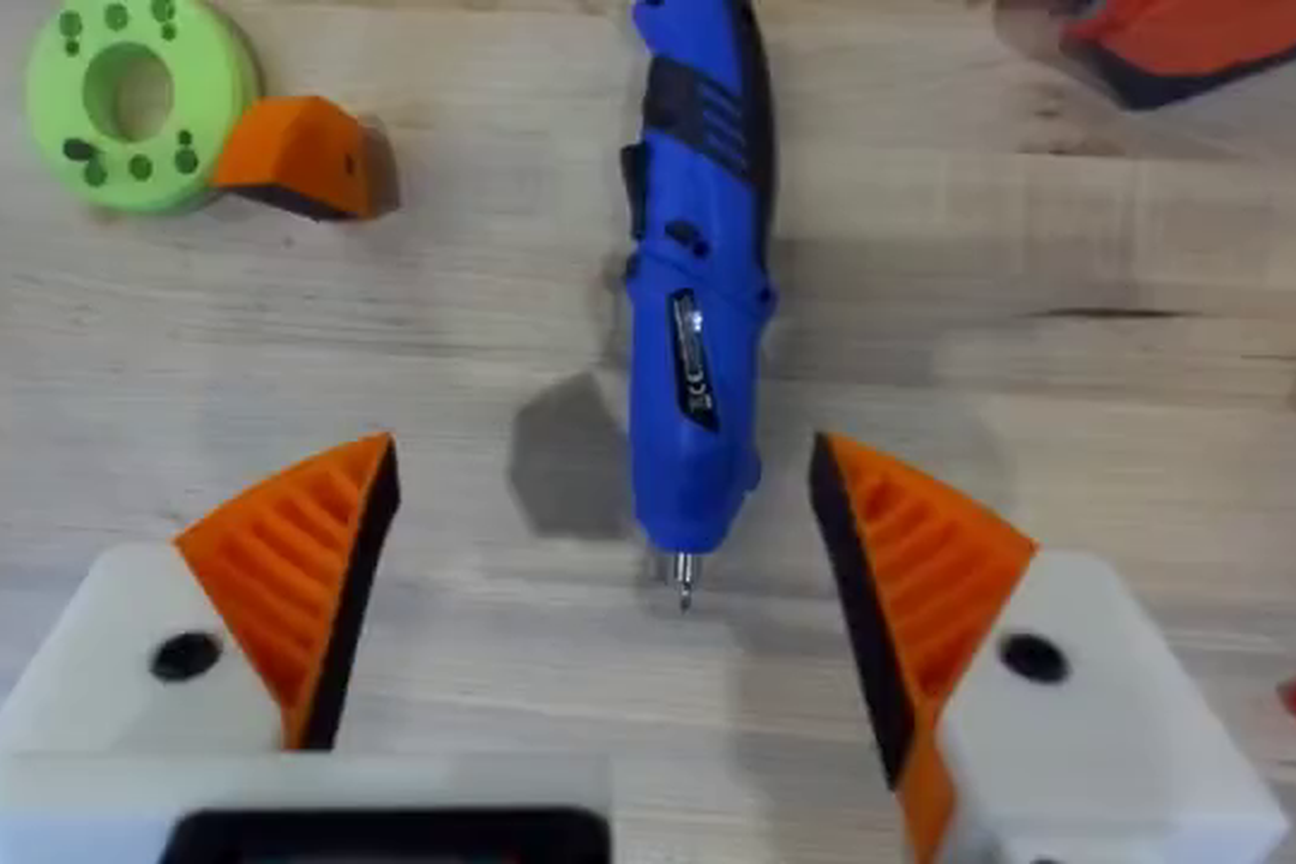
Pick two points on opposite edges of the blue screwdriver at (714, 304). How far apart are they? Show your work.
True span ~ 5.2 cm
Endpoints: (632, 304), (774, 304)
Span in pixels = 774 - 632 = 142 px
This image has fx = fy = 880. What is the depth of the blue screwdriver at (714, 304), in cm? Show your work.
Distance = focal length * true span / span in pixels = 880 * 5.2 / 142 = 32.2 cm
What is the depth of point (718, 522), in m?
0.32
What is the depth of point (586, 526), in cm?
36.3
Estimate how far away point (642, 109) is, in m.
0.34
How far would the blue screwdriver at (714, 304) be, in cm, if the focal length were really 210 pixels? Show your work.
Distance = focal length * true span / span in pixels = 210 * 5.2 / 142 = 7.7 cm
